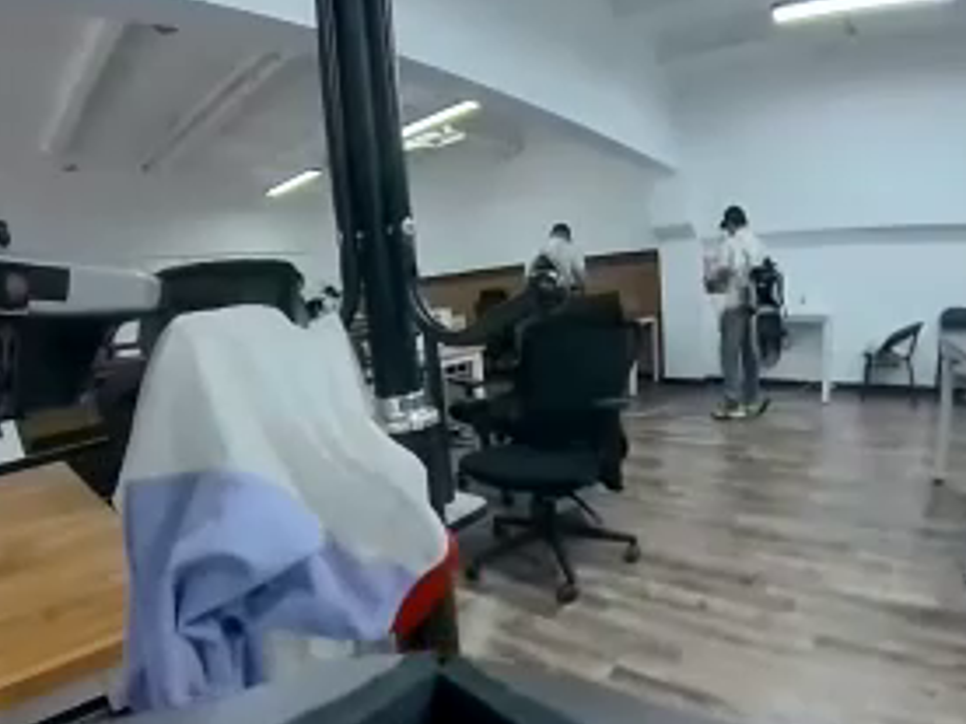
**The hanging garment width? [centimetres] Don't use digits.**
seventeen centimetres

